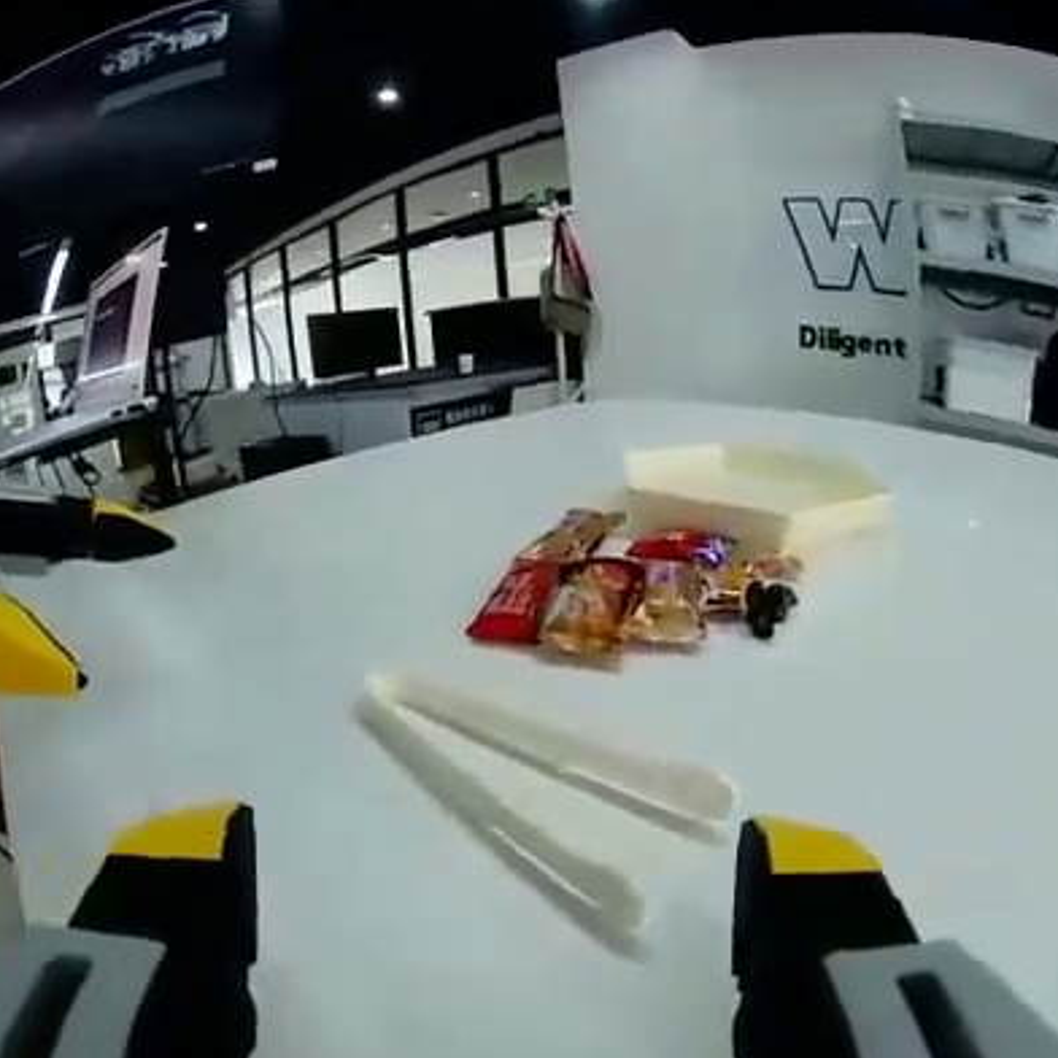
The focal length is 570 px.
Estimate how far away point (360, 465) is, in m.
0.68
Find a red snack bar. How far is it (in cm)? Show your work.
Position in the image: (592, 603)
Opposite edges: (555, 595), (625, 615)
Size in pixels = √((625 - 555)² + (615 - 595)²) = 73 px
Real size ≈ 3.3 cm
Depth = focal length · real size / size in pixels = 570 · 3.3 / 73 = 25.8 cm
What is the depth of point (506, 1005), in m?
0.10
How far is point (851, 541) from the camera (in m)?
0.33
